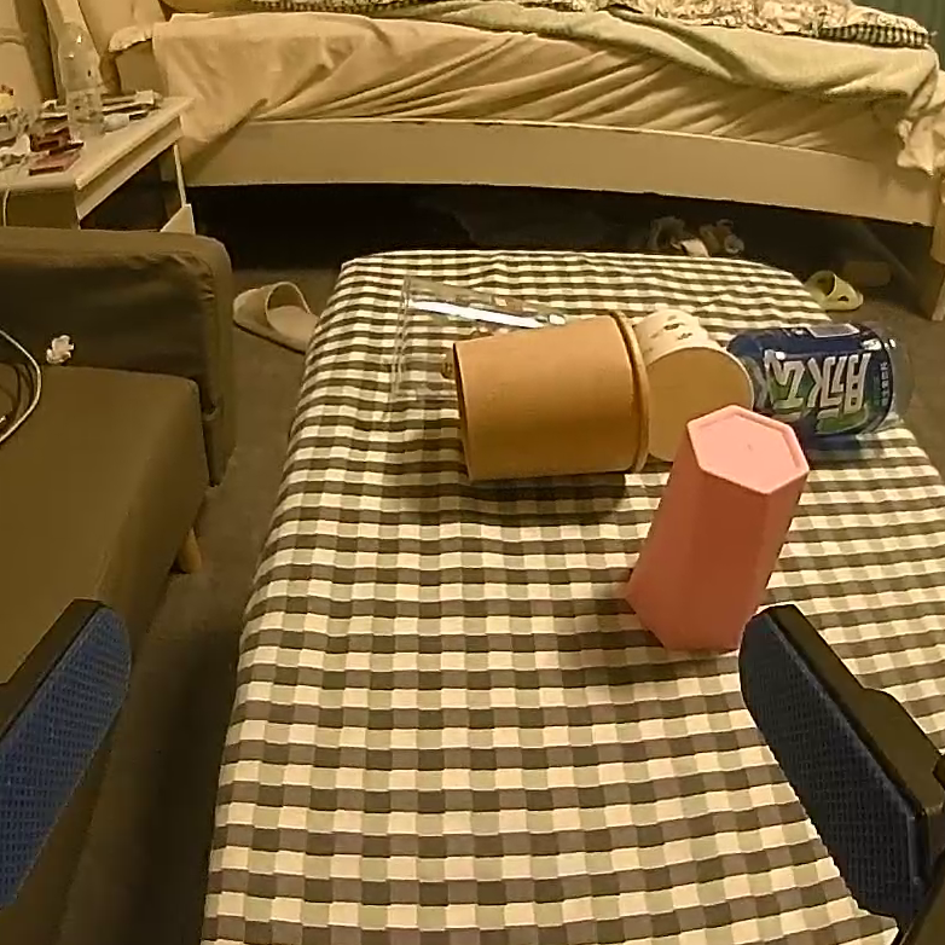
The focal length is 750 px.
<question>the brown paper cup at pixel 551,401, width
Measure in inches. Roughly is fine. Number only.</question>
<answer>4</answer>
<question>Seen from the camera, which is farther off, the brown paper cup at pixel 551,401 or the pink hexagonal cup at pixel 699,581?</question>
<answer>brown paper cup</answer>
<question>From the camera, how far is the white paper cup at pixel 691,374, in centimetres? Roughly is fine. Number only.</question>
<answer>38</answer>
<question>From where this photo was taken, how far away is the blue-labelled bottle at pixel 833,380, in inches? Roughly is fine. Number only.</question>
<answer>15</answer>
